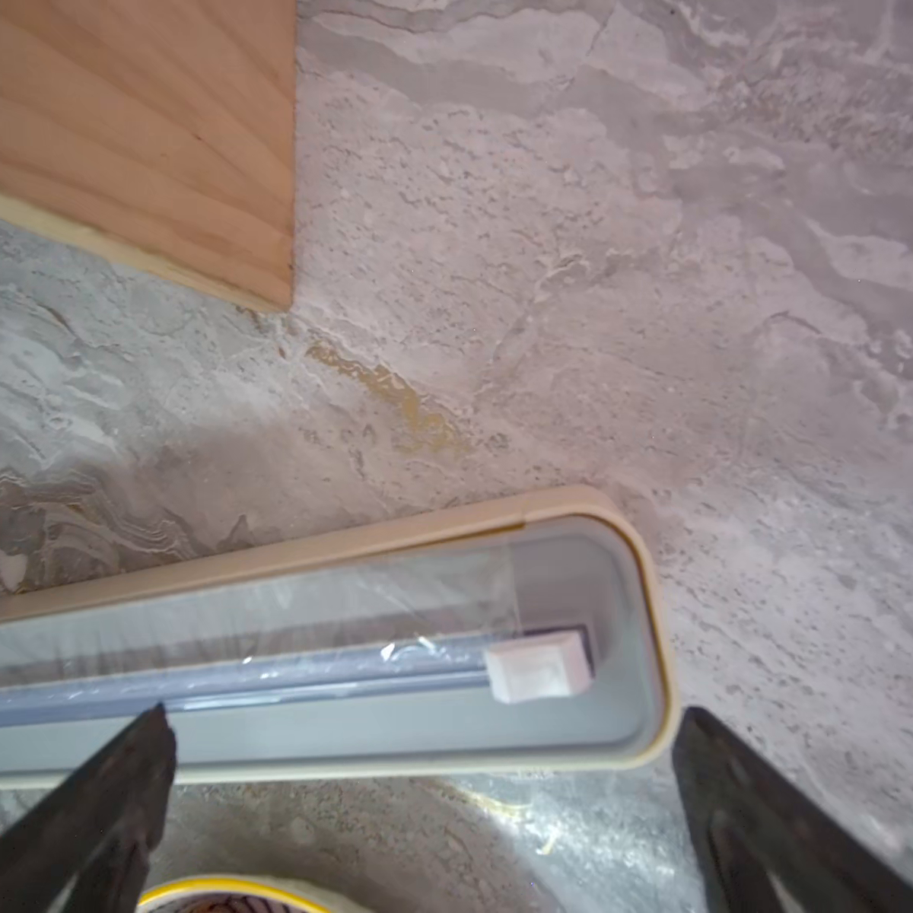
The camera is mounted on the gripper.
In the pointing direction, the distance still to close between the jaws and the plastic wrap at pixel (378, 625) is 3.1 centimetres.
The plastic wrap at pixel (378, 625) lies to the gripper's left.
